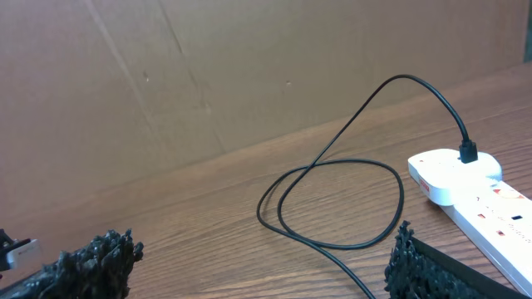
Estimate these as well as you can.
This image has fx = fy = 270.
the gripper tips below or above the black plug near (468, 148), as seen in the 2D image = below
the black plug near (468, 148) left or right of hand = right
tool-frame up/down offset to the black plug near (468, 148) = 40 millimeters down
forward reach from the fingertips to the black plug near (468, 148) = 174 millimeters
